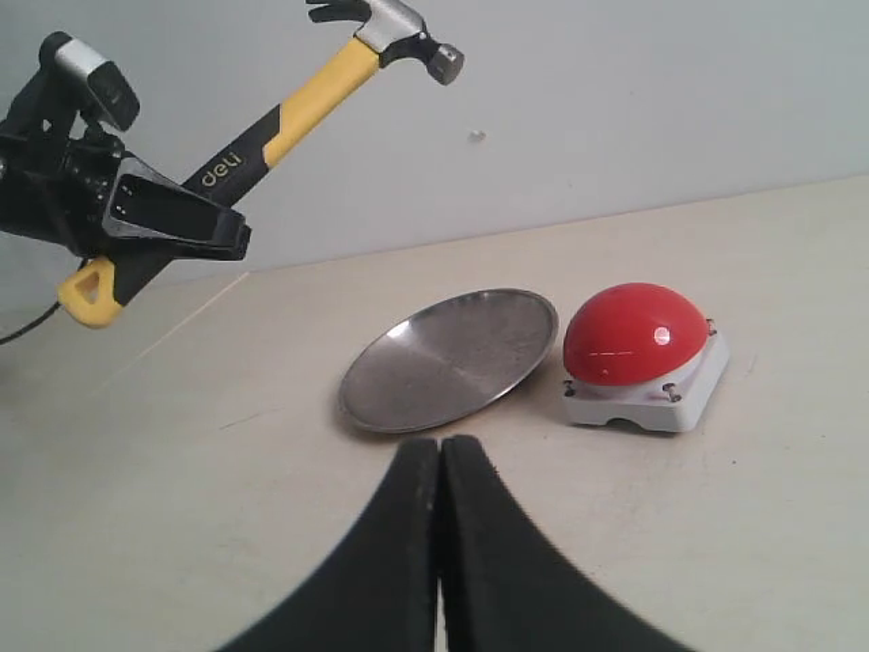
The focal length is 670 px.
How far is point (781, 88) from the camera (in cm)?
59.0
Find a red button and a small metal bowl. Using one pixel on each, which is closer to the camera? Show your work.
Red button: pixel (634, 332), depth ≈ 41.0 cm
Small metal bowl: pixel (444, 363), depth ≈ 59.9 cm
Depths: 41.0 < 59.9
Closer to the camera: red button
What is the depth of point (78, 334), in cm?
122.7
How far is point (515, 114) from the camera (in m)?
0.727
